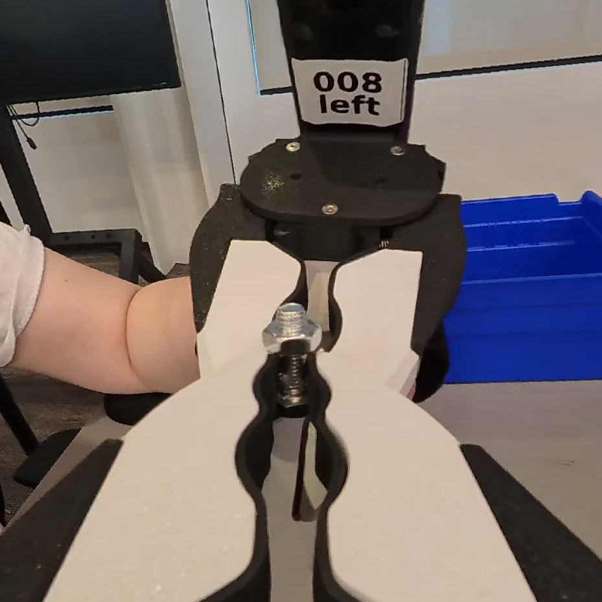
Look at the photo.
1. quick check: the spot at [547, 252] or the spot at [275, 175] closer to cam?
spot at [275, 175]
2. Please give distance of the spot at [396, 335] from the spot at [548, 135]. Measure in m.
2.900
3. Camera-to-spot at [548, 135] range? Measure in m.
2.705
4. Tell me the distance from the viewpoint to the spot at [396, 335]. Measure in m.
0.153
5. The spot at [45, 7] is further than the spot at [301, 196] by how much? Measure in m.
1.323
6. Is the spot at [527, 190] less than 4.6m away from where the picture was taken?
yes
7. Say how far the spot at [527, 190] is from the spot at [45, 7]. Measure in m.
2.237
